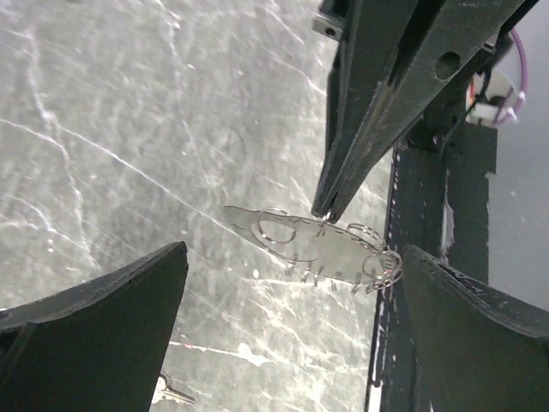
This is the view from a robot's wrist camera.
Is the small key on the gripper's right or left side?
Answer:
left
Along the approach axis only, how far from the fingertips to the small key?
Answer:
roughly 0.5 cm
